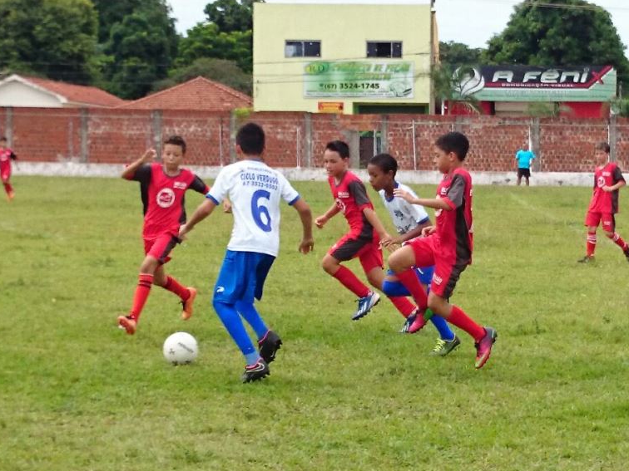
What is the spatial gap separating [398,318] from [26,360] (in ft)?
12.0

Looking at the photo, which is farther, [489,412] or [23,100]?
[23,100]

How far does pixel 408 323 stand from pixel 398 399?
2.43 metres

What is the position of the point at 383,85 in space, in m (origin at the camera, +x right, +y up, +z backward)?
(3.22, 6.97, -50.29)

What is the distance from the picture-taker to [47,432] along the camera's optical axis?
599 centimetres

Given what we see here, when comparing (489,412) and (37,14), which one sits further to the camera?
(37,14)

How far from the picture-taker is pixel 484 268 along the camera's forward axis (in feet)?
46.3

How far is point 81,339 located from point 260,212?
2.36 meters

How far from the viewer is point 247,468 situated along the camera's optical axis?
534 cm

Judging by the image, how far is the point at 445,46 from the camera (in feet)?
225

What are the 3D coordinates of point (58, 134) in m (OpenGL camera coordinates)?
(-9.86, 3.91, -41.79)

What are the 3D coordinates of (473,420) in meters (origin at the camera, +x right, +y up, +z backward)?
(0.92, -1.07, -6.29)

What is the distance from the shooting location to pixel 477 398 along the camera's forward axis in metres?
6.85

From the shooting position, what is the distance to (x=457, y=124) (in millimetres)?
39739

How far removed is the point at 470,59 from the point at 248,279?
63.2 meters

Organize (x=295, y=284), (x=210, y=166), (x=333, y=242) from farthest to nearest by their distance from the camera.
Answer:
(x=210, y=166) > (x=333, y=242) > (x=295, y=284)

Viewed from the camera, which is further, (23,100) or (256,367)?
(23,100)

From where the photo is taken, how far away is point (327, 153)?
9375 millimetres

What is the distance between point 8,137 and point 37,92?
1729 cm

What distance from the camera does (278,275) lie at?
13.3m

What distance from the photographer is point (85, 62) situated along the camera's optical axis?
2704 inches

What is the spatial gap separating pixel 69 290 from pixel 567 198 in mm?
19975

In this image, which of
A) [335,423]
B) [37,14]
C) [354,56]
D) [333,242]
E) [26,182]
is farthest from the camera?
[37,14]
